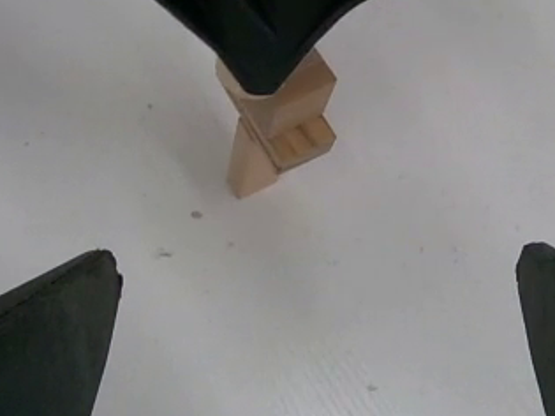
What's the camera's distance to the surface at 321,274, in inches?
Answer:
15.0
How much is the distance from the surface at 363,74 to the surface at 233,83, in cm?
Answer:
17.0
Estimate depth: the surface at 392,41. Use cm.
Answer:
44.3
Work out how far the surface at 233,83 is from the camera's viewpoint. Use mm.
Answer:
280
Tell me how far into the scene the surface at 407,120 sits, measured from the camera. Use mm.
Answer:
423
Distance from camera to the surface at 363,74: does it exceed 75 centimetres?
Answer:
nope
